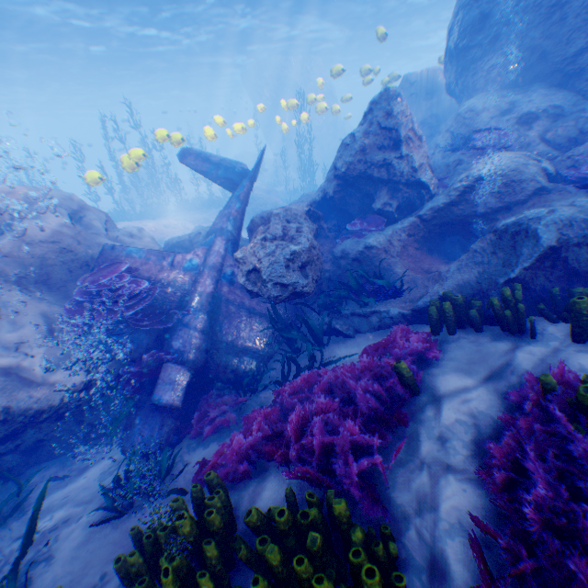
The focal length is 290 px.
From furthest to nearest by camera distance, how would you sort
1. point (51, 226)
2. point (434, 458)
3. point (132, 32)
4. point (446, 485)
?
point (132, 32)
point (51, 226)
point (434, 458)
point (446, 485)

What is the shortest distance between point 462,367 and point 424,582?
2511 mm

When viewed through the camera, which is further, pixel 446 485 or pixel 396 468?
pixel 396 468

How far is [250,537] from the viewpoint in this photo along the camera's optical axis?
322 cm

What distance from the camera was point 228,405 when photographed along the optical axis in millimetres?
6309

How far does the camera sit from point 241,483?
406 cm

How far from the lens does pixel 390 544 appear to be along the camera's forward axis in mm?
2445

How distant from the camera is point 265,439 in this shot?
436 cm

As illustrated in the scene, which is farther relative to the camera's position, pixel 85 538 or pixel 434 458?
pixel 85 538

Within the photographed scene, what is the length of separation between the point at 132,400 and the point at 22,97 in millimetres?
48937

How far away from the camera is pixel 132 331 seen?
652 cm

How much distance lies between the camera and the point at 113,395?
5.88 m

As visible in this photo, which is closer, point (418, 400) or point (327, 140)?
point (418, 400)

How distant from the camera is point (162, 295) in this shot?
6.99 metres

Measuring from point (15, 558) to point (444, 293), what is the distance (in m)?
7.44

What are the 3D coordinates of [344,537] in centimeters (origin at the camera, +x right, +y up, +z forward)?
(45, -217, 262)

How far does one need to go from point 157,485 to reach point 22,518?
2405 mm

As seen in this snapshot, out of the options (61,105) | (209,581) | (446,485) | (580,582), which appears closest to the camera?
(580,582)

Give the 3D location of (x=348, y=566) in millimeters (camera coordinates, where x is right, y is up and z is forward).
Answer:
(488, -2434, 2627)

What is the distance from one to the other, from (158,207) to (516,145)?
24.0 metres

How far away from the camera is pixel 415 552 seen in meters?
2.59

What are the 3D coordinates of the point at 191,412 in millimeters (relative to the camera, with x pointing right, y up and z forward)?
(-2174, -2525, 6238)

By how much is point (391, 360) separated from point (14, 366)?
676cm
